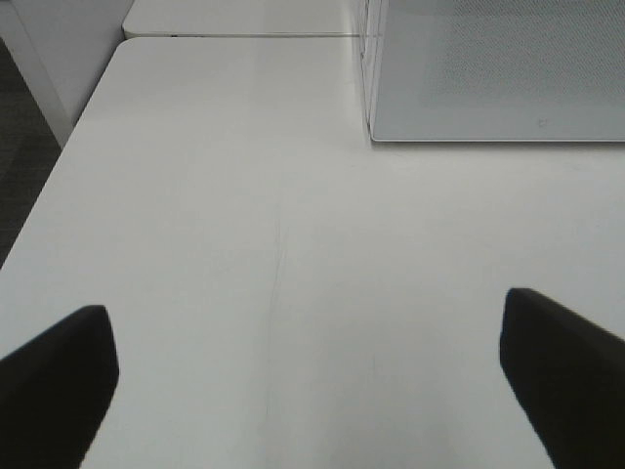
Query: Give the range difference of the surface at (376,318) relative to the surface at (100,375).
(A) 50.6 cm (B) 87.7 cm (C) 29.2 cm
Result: C
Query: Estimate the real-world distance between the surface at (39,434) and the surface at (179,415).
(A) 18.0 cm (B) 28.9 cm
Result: B
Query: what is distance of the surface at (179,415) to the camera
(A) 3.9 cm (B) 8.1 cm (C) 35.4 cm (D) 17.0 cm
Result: C
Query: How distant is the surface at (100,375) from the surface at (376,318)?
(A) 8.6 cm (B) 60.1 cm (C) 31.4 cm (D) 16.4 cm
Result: C
